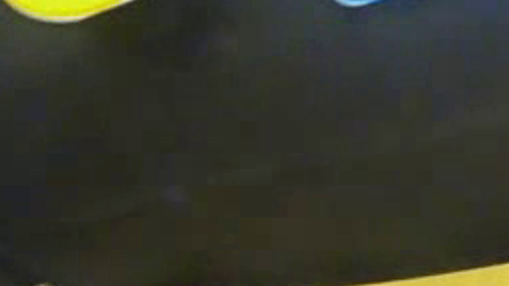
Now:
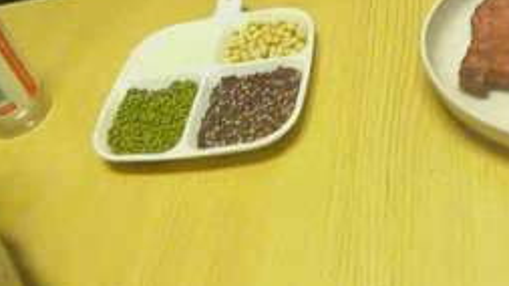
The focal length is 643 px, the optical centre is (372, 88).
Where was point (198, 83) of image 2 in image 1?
out of view
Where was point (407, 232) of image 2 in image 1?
out of view
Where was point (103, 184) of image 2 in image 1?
out of view
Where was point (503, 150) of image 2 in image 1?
out of view
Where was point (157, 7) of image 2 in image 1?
out of view
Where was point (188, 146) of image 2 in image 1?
out of view
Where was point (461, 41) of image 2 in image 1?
out of view
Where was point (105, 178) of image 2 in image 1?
out of view
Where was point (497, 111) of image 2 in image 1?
out of view
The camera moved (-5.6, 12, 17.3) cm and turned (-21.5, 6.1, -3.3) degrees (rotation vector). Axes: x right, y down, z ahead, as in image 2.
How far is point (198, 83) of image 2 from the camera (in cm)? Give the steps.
Match in image 1: out of view, so can't triangulate
Depth ≈ 47.0 cm
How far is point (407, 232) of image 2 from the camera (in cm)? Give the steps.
Match in image 1: out of view, so can't triangulate
Depth ≈ 33.7 cm
